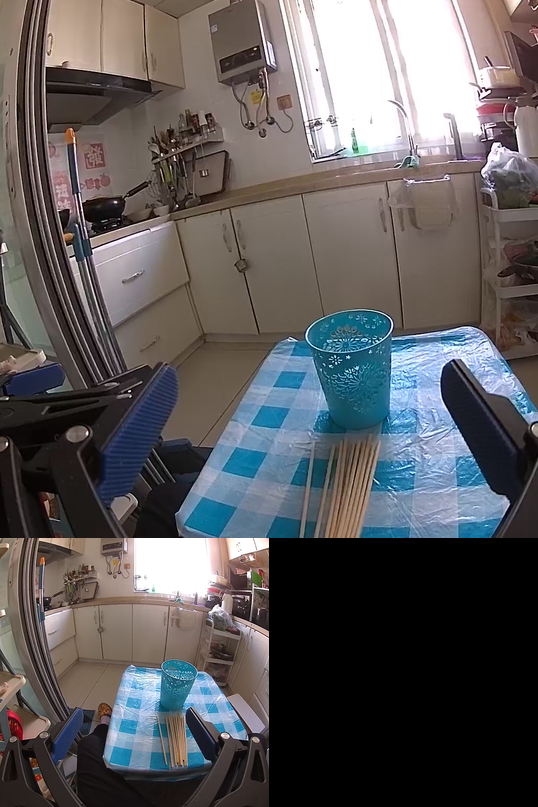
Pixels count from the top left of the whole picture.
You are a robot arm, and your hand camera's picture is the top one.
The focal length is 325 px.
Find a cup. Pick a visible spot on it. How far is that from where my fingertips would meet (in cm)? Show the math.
Where the fingertips would meet: pixel (312, 364), depth ≈ 12.9 cm
Cup: pixel (352, 370), depth ≈ 42.0 cm
Forward = object depth - fingertip depth = 42.0 - 12.9 = 29.1 cm
Right of the fingertips ≈ 5.7 cm
Down from the fingertips ≈ 9.1 cm
Straight-line distance = sqrt(forward^2 + right^2 + down^2) = sqrt(29.1^2 + 5.7^2 + 9.1^2) = 31.0 cm
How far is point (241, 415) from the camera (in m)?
0.54
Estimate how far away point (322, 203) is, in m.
1.36
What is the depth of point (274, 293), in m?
1.57
